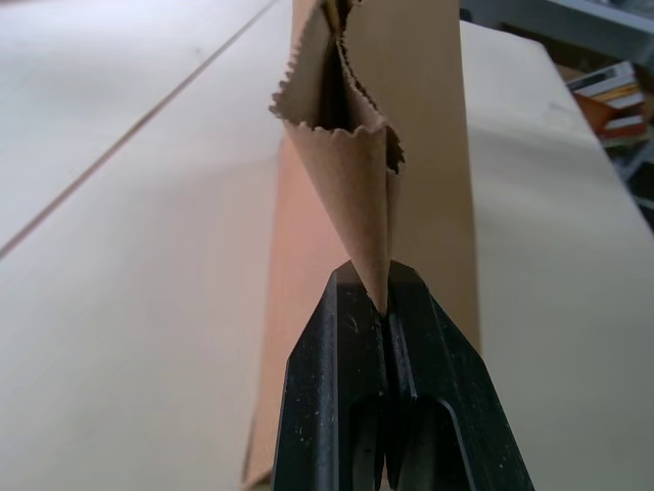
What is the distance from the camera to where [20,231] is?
18.4 centimetres

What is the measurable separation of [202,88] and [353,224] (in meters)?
0.278

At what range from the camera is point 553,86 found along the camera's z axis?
1.619ft

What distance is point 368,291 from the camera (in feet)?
0.233

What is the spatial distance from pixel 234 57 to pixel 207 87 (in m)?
0.058

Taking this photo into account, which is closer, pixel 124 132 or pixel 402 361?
pixel 402 361

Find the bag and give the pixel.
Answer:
[353,165]

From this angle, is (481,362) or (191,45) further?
(191,45)

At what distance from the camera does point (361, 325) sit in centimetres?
6.5

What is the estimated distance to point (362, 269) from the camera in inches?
2.67

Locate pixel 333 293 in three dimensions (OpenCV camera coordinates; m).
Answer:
(0.001, 0.008, 0.070)

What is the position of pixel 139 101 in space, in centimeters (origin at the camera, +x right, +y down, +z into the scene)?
(-12.5, -9.7, 26.8)

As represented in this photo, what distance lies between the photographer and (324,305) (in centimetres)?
6.9

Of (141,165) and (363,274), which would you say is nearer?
(363,274)

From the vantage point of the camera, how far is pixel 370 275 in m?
0.068

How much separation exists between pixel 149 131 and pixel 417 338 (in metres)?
0.241

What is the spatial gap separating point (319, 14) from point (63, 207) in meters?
0.185

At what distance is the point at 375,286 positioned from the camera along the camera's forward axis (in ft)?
0.230
